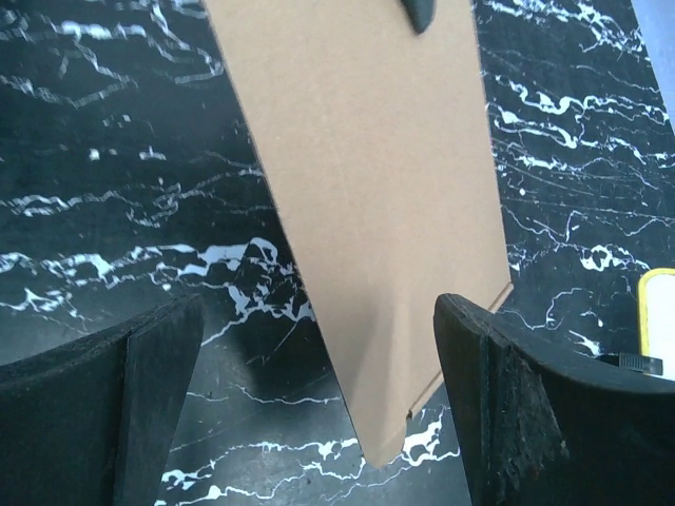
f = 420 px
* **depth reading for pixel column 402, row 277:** 0.188 metres
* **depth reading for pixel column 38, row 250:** 0.239 metres
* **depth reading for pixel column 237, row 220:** 0.284 metres
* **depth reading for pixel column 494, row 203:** 0.250 metres
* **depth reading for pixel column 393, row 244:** 0.181 metres
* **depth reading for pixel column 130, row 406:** 0.093 metres
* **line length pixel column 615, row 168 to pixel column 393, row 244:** 0.384 metres
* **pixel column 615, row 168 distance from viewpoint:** 0.437 metres
